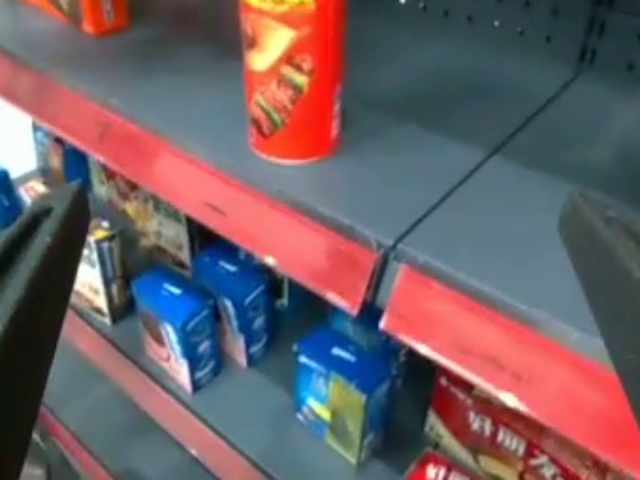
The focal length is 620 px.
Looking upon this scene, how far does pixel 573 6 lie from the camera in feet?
1.656

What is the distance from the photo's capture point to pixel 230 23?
599 mm

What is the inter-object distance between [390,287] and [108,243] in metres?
0.583

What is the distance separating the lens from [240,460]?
705mm

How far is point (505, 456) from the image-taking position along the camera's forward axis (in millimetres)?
600

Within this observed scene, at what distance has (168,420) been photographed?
0.787 m

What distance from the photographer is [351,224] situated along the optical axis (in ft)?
1.220

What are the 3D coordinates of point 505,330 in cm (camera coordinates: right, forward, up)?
(9.3, 32.1, -4.6)

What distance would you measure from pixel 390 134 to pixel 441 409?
327mm

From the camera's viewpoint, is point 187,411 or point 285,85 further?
point 187,411

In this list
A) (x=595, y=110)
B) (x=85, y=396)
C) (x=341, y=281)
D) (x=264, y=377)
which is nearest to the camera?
(x=341, y=281)

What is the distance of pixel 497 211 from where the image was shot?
379 millimetres

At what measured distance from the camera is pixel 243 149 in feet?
1.421

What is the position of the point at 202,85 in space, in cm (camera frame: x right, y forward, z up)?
(-9.8, 50.3, 12.8)

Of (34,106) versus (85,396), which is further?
(85,396)

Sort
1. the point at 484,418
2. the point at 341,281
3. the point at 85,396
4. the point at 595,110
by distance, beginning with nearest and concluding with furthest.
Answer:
the point at 341,281 → the point at 595,110 → the point at 484,418 → the point at 85,396

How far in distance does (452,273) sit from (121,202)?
70.2 cm

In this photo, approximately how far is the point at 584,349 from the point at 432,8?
0.395 metres

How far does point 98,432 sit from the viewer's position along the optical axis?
3.113 feet

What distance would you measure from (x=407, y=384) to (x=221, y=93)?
1.401 ft

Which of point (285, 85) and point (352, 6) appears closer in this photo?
point (285, 85)

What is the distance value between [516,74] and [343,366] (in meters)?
0.325

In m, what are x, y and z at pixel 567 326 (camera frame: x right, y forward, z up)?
(0.119, 0.307, -0.042)
